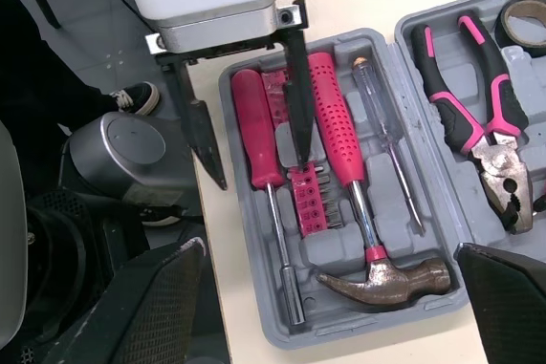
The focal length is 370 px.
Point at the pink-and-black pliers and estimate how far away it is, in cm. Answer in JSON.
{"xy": [491, 147], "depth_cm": 22.1}
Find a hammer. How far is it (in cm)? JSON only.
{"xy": [389, 286], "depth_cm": 20.4}
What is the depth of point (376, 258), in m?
0.211
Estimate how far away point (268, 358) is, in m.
0.220
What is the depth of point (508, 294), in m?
0.078
